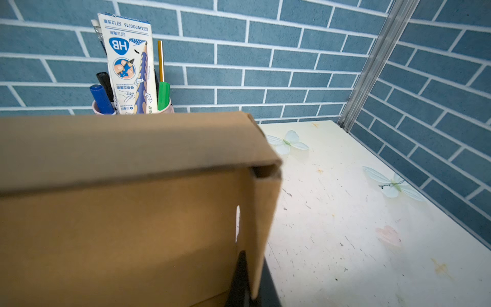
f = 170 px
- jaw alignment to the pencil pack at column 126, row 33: 14 centimeters to the left, 12 centimeters up
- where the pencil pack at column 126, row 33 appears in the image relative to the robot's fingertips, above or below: above
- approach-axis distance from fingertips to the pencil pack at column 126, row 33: 18 centimeters
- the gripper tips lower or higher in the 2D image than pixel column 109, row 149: lower
